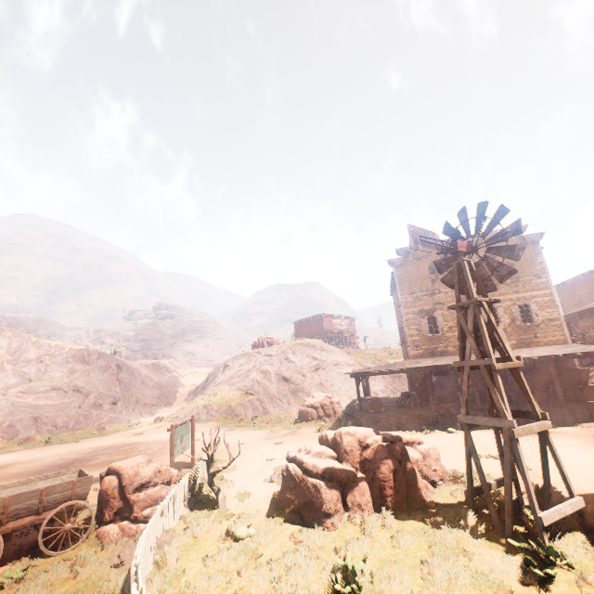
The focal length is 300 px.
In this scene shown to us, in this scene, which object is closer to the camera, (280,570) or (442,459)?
(280,570)

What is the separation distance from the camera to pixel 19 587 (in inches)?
238

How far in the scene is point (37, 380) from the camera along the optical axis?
31938mm

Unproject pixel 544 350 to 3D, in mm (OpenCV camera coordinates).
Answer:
(14991, 3234, 18000)

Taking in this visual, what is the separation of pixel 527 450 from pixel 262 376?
89.2 ft

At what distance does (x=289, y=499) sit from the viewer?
816 cm

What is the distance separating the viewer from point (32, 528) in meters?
9.10

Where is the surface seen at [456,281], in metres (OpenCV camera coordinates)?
(4.56, -0.44, 8.52)

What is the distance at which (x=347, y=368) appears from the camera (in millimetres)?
36344

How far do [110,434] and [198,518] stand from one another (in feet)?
80.9

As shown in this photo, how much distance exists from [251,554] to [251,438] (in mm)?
14037

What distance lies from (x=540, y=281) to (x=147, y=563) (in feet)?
84.3

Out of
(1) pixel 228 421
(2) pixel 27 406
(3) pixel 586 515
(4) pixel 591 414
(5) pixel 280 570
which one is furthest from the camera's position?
(2) pixel 27 406

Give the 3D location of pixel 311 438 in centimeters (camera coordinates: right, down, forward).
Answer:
(89, 874, 1834)

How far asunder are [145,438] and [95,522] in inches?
699

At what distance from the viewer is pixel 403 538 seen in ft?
22.1

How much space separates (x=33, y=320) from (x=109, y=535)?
82379 mm

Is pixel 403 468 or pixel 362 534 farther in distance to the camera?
pixel 403 468

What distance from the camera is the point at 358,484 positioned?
8133 mm

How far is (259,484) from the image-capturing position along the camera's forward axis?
36.9 ft

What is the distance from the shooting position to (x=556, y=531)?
21.7ft

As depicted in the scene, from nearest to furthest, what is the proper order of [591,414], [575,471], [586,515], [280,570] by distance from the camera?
[280,570] < [586,515] < [575,471] < [591,414]

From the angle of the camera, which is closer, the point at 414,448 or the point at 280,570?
the point at 280,570
